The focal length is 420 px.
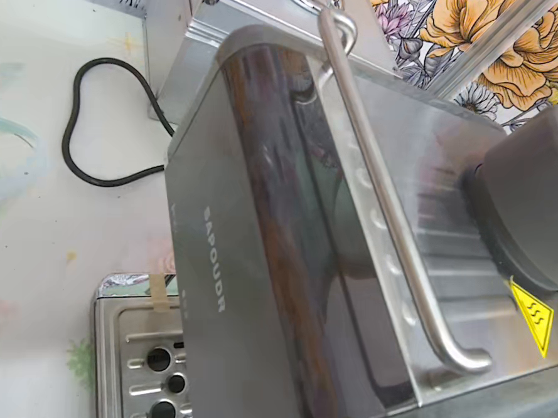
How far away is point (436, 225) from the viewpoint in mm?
168

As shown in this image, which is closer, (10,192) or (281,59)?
(281,59)

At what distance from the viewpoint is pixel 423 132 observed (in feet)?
0.652

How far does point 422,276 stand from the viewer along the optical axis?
10.2 centimetres

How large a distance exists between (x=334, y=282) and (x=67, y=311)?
0.283m

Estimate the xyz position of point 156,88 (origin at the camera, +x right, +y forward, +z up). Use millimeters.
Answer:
(-127, 478, 121)

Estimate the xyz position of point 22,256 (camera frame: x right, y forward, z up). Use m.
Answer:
(-0.192, 0.348, -0.035)

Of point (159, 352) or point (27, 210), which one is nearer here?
point (159, 352)

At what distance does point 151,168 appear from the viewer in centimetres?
44.3

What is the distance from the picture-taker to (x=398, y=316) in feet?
0.410

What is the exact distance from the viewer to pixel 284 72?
166 millimetres

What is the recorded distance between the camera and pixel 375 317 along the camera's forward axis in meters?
0.123

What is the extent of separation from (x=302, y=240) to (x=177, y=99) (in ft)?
1.235

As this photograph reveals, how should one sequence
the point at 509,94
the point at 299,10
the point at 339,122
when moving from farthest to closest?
the point at 509,94 > the point at 299,10 > the point at 339,122

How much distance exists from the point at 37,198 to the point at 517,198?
0.363 metres

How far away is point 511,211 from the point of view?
175 mm

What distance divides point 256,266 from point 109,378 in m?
0.228

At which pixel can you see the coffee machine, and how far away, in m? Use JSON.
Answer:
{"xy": [327, 314], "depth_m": 0.122}
